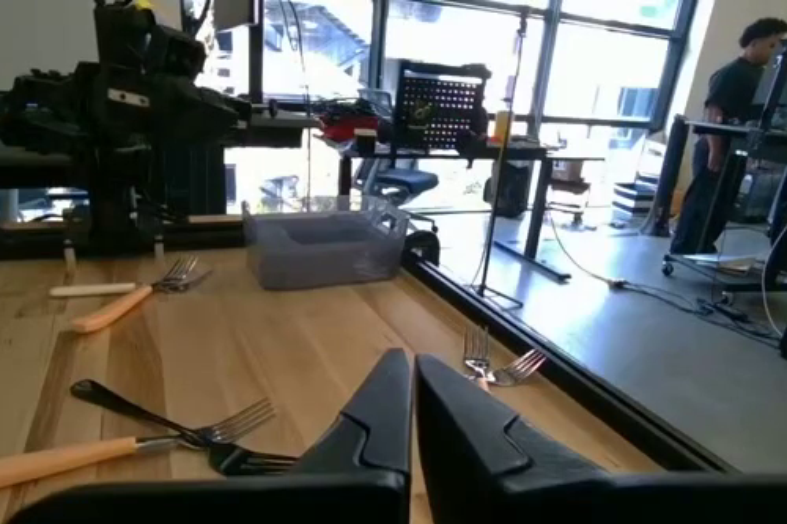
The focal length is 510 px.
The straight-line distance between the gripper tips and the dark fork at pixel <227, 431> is 290 millimetres.
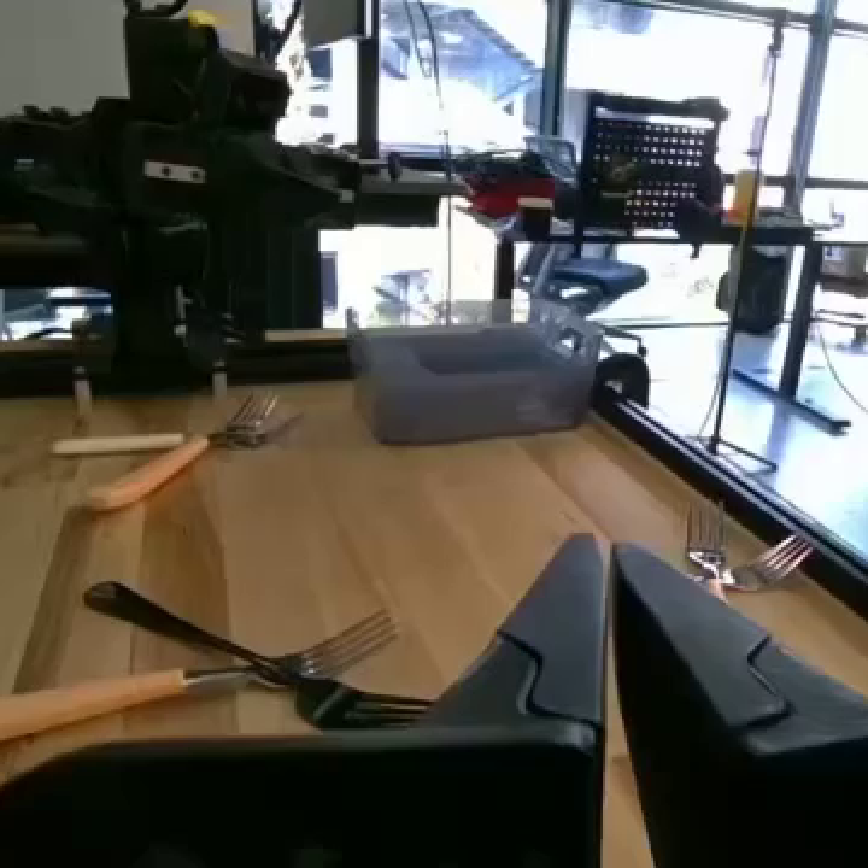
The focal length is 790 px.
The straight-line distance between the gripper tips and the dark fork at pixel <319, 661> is 290 millimetres.
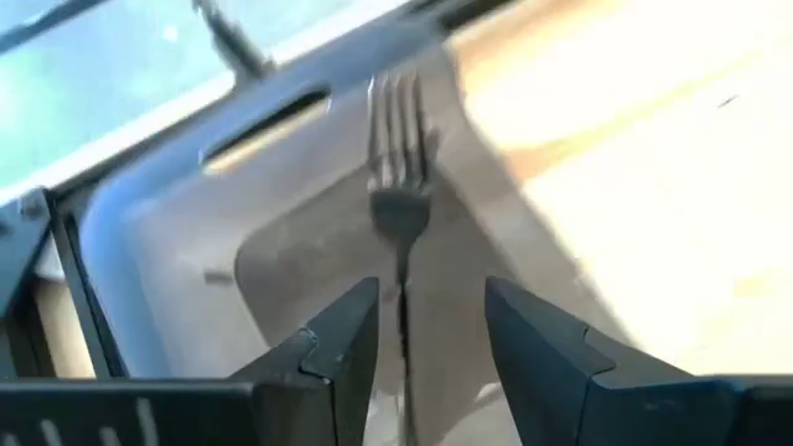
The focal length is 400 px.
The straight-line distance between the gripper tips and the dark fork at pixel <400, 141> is 127 millimetres.
